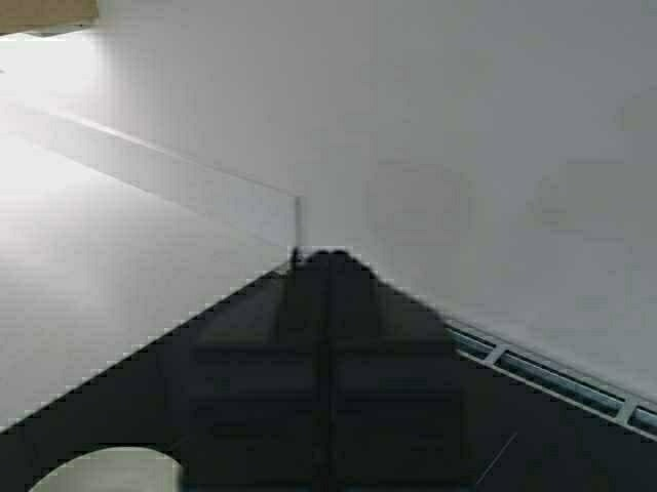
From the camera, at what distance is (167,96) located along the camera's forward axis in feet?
3.801

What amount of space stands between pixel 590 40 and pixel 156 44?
74.4cm

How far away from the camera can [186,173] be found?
1195mm

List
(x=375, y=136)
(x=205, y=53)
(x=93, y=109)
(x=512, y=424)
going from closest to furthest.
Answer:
(x=512, y=424), (x=375, y=136), (x=205, y=53), (x=93, y=109)

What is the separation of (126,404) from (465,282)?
1.497 ft

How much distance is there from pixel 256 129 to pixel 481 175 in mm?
397

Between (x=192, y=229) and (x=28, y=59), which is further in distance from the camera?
(x=28, y=59)

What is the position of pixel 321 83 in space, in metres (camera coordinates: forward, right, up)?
(0.928, -0.049, 0.205)

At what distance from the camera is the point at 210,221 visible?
1.187 meters

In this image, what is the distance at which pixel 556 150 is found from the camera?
29.59 inches

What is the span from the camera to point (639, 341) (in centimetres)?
77.7

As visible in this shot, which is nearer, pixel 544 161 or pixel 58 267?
pixel 544 161

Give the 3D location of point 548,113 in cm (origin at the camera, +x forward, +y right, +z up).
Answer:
(74.1, 21.6, 13.0)

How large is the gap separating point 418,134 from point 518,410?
1.195ft

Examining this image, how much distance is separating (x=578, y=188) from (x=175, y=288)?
1.938 feet

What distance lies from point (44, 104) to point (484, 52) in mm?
1080

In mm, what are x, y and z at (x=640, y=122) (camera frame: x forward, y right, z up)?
(686, 296, 111)

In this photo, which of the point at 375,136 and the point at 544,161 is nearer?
the point at 544,161

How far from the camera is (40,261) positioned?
1.051 metres

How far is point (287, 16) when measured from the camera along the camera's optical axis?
924 mm

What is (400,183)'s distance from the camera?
0.907 metres

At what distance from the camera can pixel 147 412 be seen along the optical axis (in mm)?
759

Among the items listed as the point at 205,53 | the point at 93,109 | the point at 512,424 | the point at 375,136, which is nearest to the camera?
the point at 512,424
